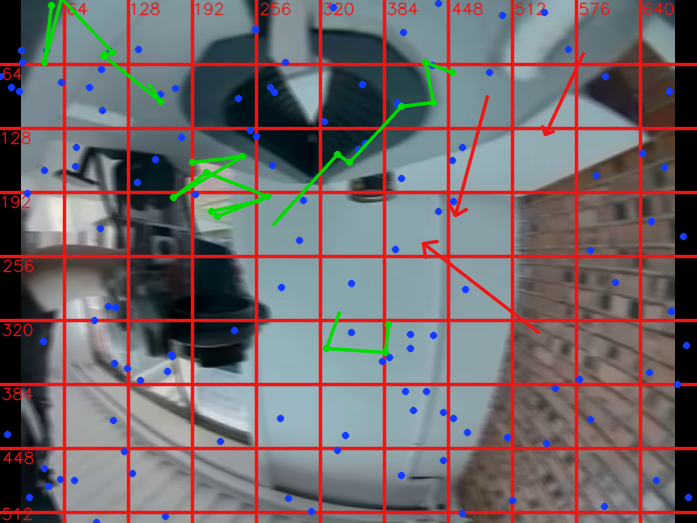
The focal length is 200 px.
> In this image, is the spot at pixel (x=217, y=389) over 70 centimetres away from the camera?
Yes
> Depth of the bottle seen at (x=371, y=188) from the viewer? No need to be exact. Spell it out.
Thirty-four centimetres
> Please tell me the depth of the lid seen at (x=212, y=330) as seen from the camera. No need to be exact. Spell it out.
Twelve centimetres
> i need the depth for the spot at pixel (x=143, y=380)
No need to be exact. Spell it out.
One hundred forty-six centimetres
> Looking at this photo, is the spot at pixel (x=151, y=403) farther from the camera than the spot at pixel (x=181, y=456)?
Yes
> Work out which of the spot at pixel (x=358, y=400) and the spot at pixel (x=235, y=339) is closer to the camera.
The spot at pixel (x=235, y=339)
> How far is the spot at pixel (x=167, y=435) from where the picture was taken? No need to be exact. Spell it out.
One hundred three centimetres
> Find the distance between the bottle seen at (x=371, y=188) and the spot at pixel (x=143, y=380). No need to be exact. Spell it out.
Three hundred eleven centimetres
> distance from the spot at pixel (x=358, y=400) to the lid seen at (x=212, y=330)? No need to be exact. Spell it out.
One hundred centimetres
